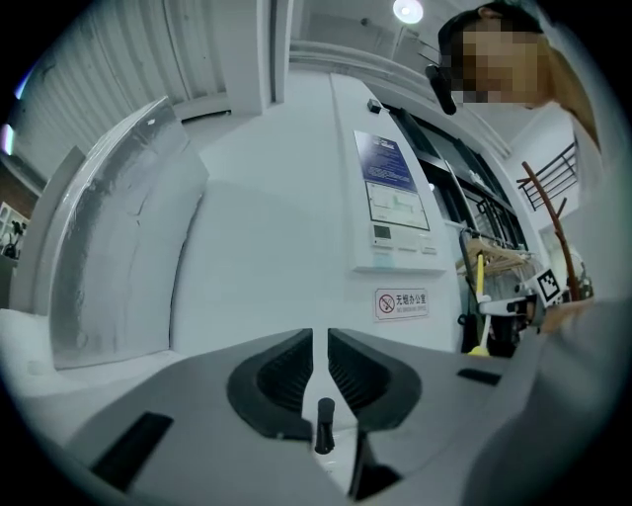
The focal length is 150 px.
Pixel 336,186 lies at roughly 0.621 metres from the camera.
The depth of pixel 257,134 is 0.694 metres.
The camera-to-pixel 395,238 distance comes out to 0.515 metres.
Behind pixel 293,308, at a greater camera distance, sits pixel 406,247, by 0.074 metres.
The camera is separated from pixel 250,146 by 0.649 metres.
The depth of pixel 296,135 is 0.725 metres.
